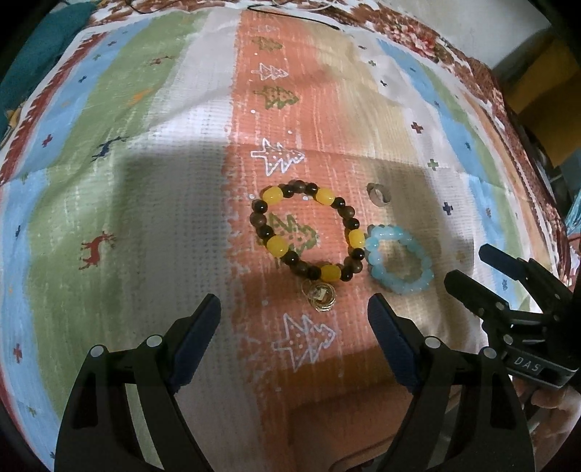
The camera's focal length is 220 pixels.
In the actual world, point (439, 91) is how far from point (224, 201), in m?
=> 0.534 m.
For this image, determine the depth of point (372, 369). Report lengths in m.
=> 0.139 m.
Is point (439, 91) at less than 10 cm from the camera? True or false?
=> False.
